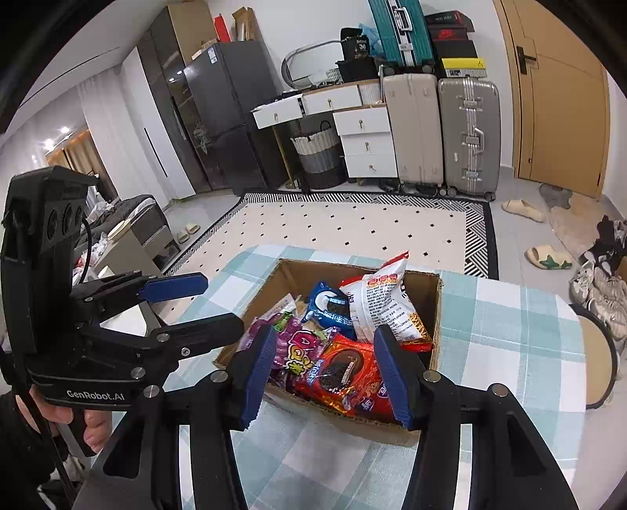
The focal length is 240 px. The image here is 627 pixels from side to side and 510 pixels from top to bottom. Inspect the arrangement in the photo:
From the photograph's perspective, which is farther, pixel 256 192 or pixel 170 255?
pixel 256 192

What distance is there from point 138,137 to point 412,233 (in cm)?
385.3

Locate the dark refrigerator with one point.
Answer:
(231, 118)

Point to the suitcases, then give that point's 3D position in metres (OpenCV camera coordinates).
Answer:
(468, 133), at (0.812, -0.776, 1.014)

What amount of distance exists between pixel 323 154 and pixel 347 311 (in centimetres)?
164.1

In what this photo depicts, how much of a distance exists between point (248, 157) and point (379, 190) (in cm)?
116.5

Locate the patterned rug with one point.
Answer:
[353,232]

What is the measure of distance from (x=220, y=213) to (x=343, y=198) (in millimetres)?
1187

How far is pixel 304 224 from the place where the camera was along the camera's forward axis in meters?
1.455

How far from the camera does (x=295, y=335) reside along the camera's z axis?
211 mm

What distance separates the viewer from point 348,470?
180mm

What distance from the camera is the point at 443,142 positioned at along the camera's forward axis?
1.165 metres

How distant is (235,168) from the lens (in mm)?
2019

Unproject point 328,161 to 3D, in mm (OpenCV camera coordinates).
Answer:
(28, -813, 1657)

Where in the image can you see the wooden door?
[560, 98]

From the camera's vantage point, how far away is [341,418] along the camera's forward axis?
0.508 feet

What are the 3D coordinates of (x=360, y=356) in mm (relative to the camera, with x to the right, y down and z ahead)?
(29, 70, 188)

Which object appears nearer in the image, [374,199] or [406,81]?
[406,81]

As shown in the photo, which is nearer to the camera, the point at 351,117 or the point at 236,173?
the point at 351,117

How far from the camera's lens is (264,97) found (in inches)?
66.04

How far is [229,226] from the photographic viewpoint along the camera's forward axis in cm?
175.3
